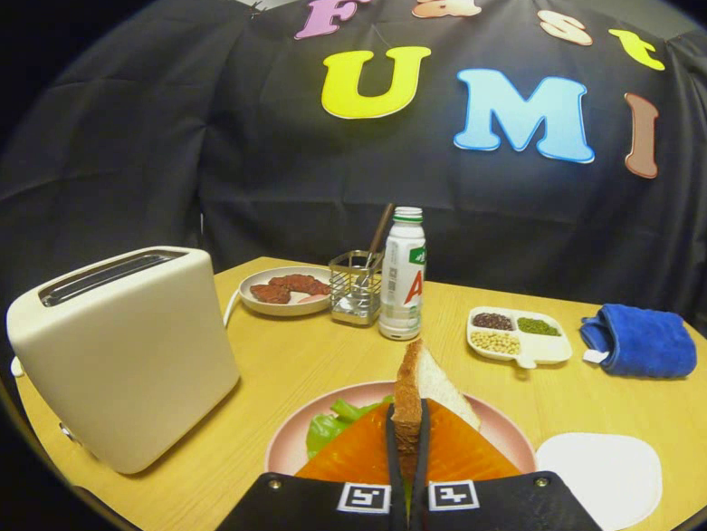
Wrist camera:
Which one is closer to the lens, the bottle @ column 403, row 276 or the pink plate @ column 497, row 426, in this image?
the pink plate

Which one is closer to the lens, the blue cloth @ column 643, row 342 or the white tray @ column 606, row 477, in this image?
the white tray

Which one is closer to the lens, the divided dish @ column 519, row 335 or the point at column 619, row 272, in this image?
the divided dish @ column 519, row 335

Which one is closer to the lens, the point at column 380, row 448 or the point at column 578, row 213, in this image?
the point at column 380, row 448

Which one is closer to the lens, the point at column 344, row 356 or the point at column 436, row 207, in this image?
the point at column 344, row 356

